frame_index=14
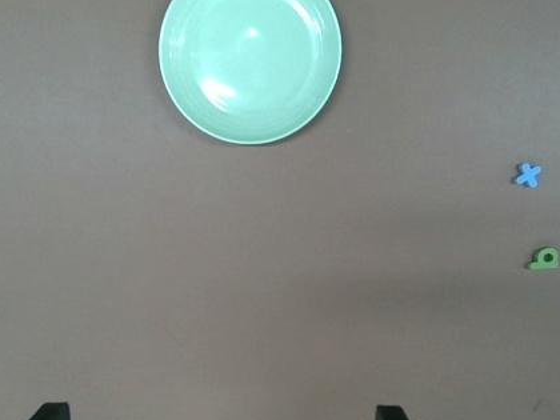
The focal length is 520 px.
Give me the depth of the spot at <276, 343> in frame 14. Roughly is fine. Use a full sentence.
Seen from the camera, the spot at <276, 343> in frame 14 lies at a depth of 63 centimeters.
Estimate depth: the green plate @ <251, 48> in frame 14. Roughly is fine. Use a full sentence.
The scene depth at the green plate @ <251, 48> in frame 14 is 59 centimeters.
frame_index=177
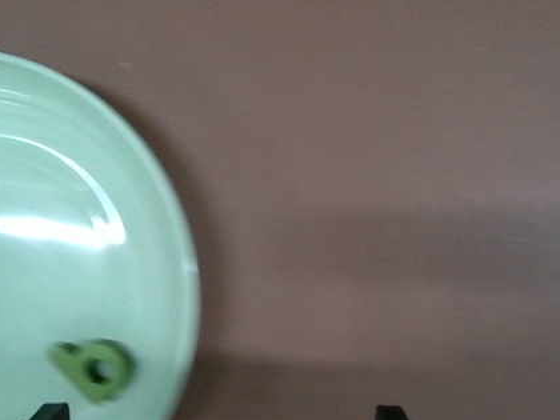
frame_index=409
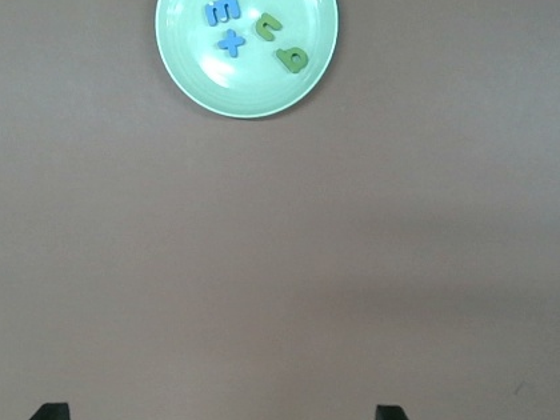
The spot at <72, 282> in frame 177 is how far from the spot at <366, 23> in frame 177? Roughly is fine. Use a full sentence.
A string stretched from the spot at <366, 23> in frame 177 to the spot at <72, 282> in frame 177 would measure 17 centimeters.
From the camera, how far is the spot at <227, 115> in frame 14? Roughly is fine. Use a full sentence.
The distance between the camera and the spot at <227, 115> in frame 14 comes out to 60 centimeters.
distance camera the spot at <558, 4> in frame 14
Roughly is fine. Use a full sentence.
The spot at <558, 4> in frame 14 has a depth from the camera of 60 centimeters.
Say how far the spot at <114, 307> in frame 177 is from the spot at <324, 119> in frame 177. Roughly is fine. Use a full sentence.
The segment joining the spot at <114, 307> in frame 177 and the spot at <324, 119> in frame 177 has a length of 12 centimeters.
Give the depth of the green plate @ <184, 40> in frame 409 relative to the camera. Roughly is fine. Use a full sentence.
Relative to the camera, the green plate @ <184, 40> in frame 409 sits at a depth of 59 centimeters.
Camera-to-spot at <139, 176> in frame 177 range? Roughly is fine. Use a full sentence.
The spot at <139, 176> in frame 177 is at a depth of 21 centimeters.
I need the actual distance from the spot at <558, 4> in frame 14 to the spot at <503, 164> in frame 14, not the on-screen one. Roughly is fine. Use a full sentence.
From the spot at <558, 4> in frame 14 to the spot at <503, 164> in frame 14 it is 18 centimeters.
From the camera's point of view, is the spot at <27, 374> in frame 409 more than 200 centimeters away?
no
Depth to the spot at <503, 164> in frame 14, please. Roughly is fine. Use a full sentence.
Relative to the camera, the spot at <503, 164> in frame 14 sits at a depth of 61 centimeters.
